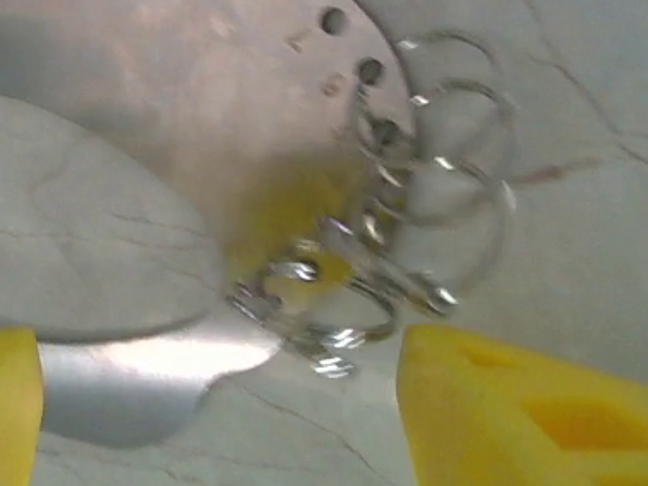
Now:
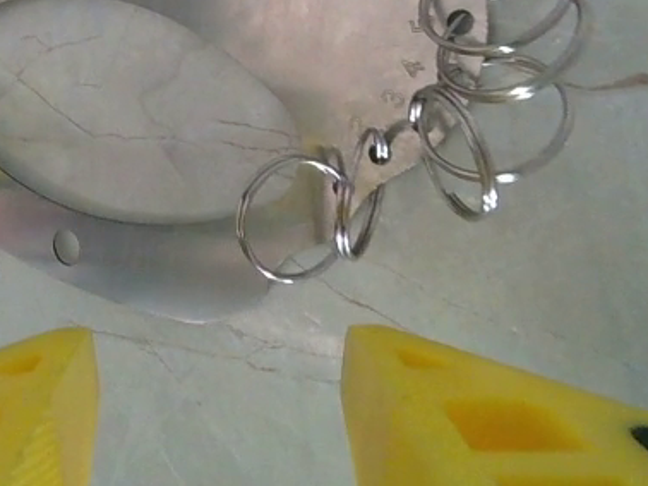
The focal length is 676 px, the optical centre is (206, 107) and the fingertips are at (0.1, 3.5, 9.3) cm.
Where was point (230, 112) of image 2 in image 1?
[128, 206]
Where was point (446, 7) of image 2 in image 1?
[372, 118]
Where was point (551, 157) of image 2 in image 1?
[486, 270]
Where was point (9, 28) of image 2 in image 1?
out of view
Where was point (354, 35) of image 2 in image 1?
[272, 144]
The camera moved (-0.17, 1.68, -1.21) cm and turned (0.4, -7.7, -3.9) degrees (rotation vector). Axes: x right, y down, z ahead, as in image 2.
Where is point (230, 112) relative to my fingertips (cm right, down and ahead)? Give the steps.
In image 1: (128, 206)
Lens distortion: small
With the camera's turn undone = (128, 206) rotated by (-0.4, 7.7, 3.9) degrees = (212, 208)
Parallax in y = 208 - 112 = 96 px
Pixels from centre = 208 - 107 = 101 px
Depth = (focal length * move down - pixels from centre * move ahead) / parallax = (676 * 1.68 - 101 * (-1.21)) / 96 = (1135.68 - (-122.21)) / 96 = 1257.89 / 96 = 13.1 cm
Right of the camera = (x - centre x) * depth / focal length = (230 - 206) * 13.1 / 676 = 0.5 cm
Down from the camera = (y - centre y) * depth / focal length = (112 - 107) * 13.1 / 676 = 0.1 cm
Offset = (right, down, depth) - fingertips = (0.5, 0.1, 13.1) - (0.1, 3.5, 9.3) = (0.4, -3.4, 3.8) cm
Is that point where the fingertips would close? no
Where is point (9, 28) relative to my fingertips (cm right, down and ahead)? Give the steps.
In image 1: out of view, so can't triangulate
Depth: about 17.7 cm
Right of the camera = (x - centre x) * depth / focal length = (9 - 206) * 17.7 / 676 = -5.2 cm
Down from the camera = (y - centre y) * depth / focal length = (28 - 107) * 17.7 / 676 = -2.1 cm
Offset = (right, down, depth) - fingertips = (-5.2, -2.1, 17.7) - (0.1, 3.5, 9.3) = (-5.3, -5.6, 8.4) cm
Is that point where the fingertips would close? no
